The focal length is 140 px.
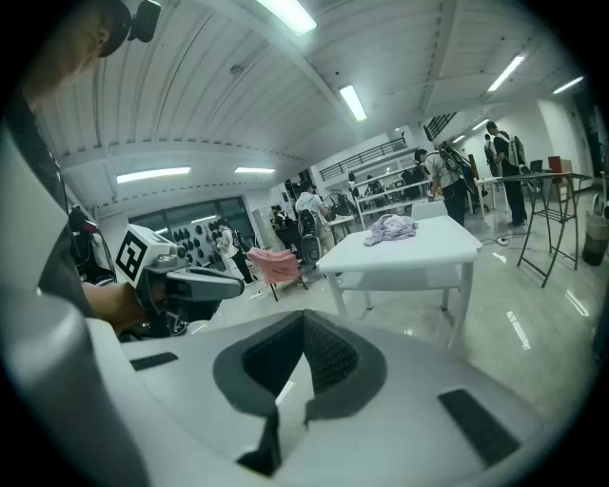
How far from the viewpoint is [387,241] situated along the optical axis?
738 millimetres

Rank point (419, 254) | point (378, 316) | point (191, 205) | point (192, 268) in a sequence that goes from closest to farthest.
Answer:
point (192, 268) → point (419, 254) → point (378, 316) → point (191, 205)

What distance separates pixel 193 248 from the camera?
336.0cm

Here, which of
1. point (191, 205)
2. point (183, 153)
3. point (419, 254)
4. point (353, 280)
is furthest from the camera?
point (191, 205)

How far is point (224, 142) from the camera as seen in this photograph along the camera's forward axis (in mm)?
2076

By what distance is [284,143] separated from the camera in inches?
115.02

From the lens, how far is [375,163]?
10.408 ft

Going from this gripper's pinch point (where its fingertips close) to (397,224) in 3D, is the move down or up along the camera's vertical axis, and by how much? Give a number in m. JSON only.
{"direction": "up", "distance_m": 0.150}

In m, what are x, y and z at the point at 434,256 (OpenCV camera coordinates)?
(0.489, 0.054, 0.425)

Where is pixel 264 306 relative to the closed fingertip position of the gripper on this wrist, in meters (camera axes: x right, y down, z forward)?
(-0.592, 0.935, 1.919)

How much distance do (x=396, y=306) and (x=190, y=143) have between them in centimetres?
349.4

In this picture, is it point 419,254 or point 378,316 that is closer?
point 419,254

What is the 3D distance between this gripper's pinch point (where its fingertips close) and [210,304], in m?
0.161

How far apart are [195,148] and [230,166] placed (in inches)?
53.26

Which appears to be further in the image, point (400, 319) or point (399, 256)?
point (400, 319)

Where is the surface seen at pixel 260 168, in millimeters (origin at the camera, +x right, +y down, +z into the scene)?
(-1028, -1735, 3112)

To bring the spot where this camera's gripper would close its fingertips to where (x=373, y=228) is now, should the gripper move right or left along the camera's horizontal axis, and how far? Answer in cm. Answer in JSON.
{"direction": "right", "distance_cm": 46.6}

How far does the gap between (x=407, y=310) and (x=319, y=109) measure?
321.1 cm

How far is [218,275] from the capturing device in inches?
8.05

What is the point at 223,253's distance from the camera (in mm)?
3545

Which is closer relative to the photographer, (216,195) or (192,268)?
(192,268)

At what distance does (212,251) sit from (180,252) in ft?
14.245

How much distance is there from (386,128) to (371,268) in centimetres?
478.5

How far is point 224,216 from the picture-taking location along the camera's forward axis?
4.303m

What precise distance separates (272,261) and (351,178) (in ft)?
9.573

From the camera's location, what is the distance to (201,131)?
5.174ft

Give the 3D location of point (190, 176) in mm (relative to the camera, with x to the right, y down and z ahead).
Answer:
(-2559, -1487, 2592)
